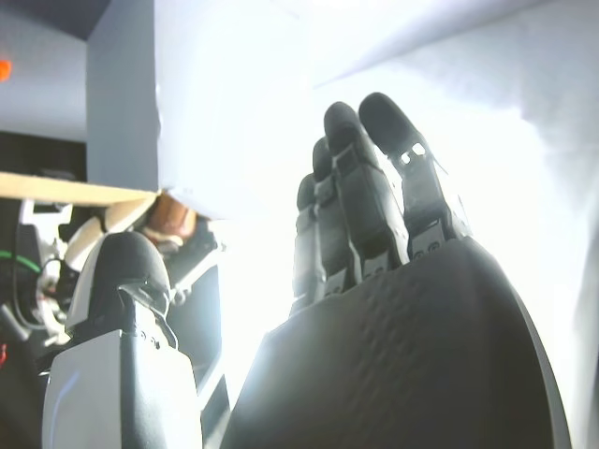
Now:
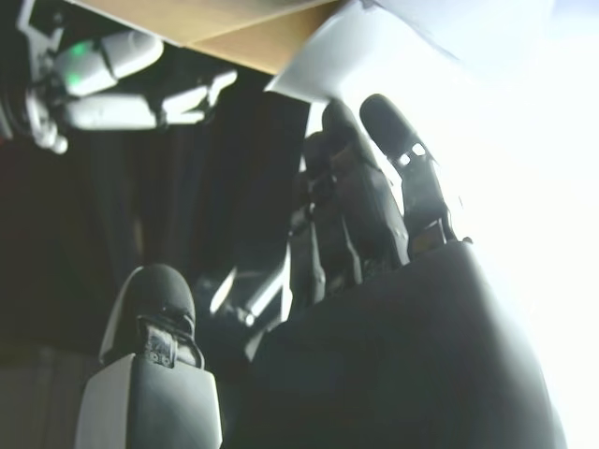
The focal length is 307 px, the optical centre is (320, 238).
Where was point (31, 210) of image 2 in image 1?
out of view
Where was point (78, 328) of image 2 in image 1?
out of view
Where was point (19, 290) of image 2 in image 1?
out of view
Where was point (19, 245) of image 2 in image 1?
out of view
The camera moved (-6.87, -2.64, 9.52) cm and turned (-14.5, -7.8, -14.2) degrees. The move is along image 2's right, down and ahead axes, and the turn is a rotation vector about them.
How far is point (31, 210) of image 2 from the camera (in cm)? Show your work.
Match in image 1: out of view, so can't triangulate
Estimated depth ≈ 70.8 cm
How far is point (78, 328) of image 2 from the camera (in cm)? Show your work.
Match in image 1: out of view, so can't triangulate
Estimated depth ≈ 79.3 cm
